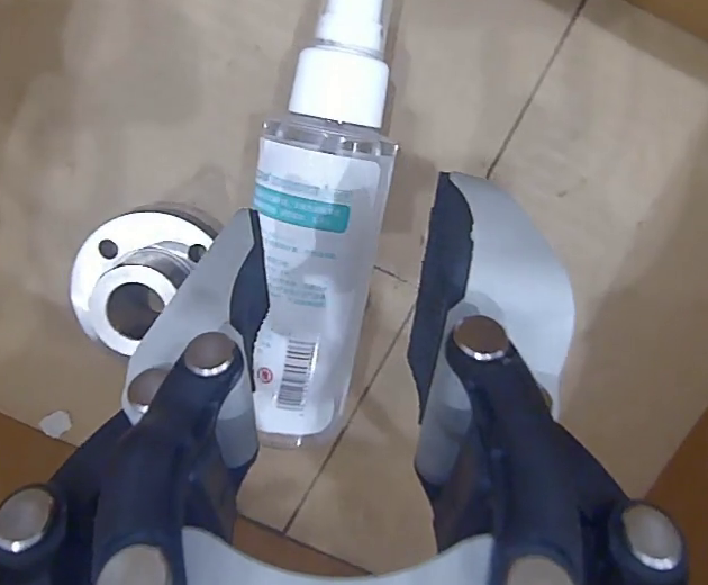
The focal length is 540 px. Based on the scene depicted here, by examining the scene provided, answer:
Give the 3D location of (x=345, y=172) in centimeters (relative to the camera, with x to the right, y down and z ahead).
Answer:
(-0.3, -3.0, 13.5)

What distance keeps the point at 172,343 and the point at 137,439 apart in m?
0.022

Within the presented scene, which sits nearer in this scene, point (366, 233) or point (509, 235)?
point (509, 235)

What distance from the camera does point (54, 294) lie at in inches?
7.39

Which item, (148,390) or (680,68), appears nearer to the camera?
(148,390)

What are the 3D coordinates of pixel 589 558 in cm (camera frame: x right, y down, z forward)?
(2.9, 3.4, 7.1)

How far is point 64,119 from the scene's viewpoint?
0.558 feet

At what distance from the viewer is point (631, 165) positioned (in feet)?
0.564

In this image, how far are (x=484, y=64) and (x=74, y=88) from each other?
0.132m

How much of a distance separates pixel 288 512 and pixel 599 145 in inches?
6.79

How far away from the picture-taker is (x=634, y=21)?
156 millimetres

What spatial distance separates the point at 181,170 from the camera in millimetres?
174

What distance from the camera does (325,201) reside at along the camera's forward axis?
0.447 feet

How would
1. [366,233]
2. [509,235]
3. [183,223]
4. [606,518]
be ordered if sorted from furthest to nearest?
[183,223]
[366,233]
[509,235]
[606,518]

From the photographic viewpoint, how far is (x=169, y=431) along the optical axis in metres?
0.075

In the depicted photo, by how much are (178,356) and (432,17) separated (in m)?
0.127

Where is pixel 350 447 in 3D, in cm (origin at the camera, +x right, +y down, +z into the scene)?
(-0.3, 5.6, 20.5)

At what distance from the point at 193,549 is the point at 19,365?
16.6cm

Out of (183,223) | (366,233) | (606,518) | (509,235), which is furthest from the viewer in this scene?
(183,223)

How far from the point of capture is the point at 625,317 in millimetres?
189

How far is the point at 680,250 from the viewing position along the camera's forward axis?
18.1cm

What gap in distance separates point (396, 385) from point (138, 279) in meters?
0.094

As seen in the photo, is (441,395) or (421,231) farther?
(421,231)
